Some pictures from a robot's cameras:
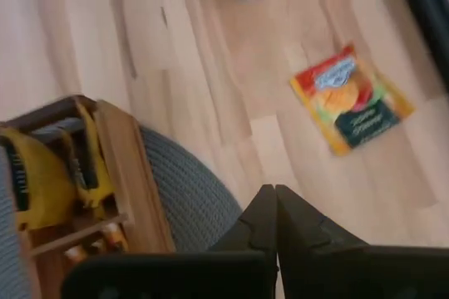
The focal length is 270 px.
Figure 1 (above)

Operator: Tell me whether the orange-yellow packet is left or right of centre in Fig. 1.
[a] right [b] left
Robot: [a]
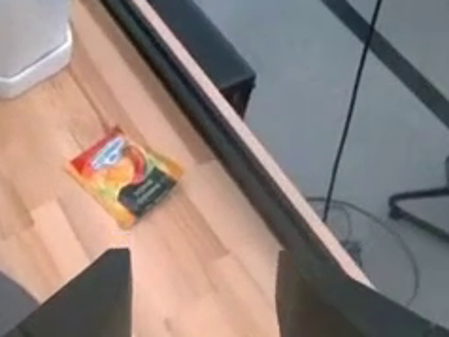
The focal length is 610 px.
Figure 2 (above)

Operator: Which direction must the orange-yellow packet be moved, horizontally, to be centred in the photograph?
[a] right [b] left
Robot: [a]
